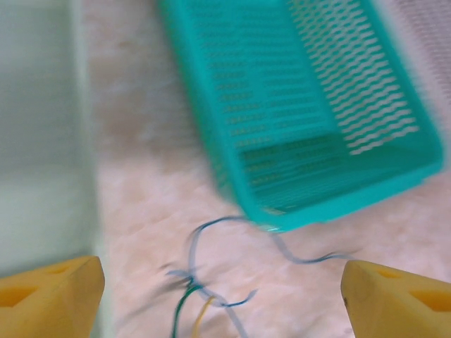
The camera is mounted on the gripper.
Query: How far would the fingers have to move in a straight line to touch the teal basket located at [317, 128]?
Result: 31.9 centimetres
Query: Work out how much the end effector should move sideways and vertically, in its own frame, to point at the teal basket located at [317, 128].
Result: right: 12.6 centimetres / down: 3.9 centimetres
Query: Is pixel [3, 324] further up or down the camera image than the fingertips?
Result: down
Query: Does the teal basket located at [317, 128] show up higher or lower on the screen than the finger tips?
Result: higher
